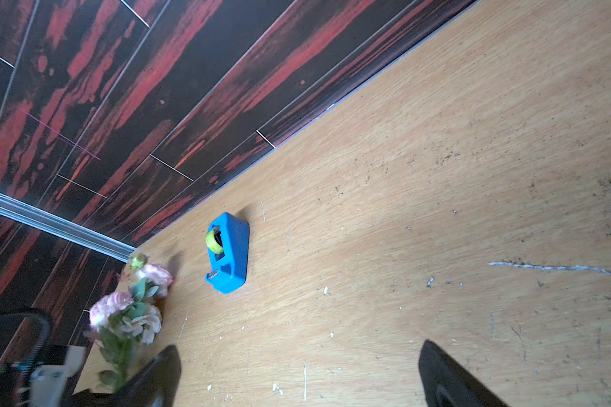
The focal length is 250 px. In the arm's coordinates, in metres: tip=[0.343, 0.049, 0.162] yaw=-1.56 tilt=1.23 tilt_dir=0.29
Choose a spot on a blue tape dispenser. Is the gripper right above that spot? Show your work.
Blue tape dispenser: pixel (228, 231)
Going straight down, the gripper lands at: (416, 394)
Offset right in the picture: about -0.220 m
Offset up in the picture: about 0.210 m
Picture right, in the arm's axes = (cos(yaw), sin(yaw)) = (cos(-1.56), sin(-1.56)) = (0.011, -1.000)
Picture up, in the arm's axes = (-sin(yaw), cos(yaw)) = (1.000, 0.011)
Move = offset right * picture right + offset up * picture up = -0.220 * (0.011, -1.000) + 0.210 * (1.000, 0.011) = (0.208, 0.222) m
Goal = tip + move = (0.343, 0.049) + (0.208, 0.222) = (0.551, 0.271) m
Distance to move = sqrt(0.208^2 + 0.222^2) = 0.304 m
Lined up (within 0.02 m)? 0.304 >= 0.02, so no
